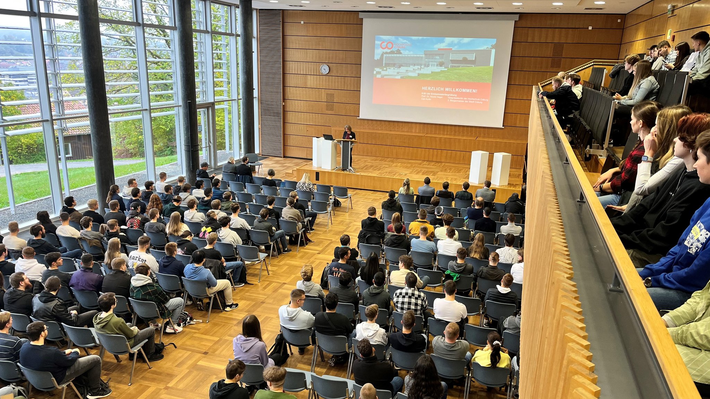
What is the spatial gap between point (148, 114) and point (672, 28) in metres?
12.3

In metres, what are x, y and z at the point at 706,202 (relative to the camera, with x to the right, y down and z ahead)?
(1.46, 0.01, 1.95)

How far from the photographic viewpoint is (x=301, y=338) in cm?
564

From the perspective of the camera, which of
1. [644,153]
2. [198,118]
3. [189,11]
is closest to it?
[644,153]

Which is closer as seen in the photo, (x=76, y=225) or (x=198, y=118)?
(x=76, y=225)

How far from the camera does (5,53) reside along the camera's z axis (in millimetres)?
8961

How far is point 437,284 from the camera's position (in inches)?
275

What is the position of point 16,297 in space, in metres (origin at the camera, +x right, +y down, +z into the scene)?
(-3.99, 1.15, 5.50)

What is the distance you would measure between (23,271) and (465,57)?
13.7 meters

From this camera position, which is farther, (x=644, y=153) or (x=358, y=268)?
(x=358, y=268)

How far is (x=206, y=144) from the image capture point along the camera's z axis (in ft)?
51.9

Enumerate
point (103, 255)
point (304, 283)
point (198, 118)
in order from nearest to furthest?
1. point (304, 283)
2. point (103, 255)
3. point (198, 118)

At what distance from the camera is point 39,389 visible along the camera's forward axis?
5.14 m

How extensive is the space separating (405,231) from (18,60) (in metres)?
8.33

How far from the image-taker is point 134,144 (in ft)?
42.0

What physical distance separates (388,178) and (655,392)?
42.0 feet

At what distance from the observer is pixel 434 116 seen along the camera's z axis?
16.4 metres

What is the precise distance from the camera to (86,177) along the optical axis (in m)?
11.2

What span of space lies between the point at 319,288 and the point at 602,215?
491 cm

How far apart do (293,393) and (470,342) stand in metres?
2.22

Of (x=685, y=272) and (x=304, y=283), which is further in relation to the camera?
(x=304, y=283)

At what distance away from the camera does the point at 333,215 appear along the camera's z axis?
12.0 metres

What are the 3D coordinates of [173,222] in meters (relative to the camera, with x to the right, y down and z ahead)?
(-2.98, 0.37, 7.68)
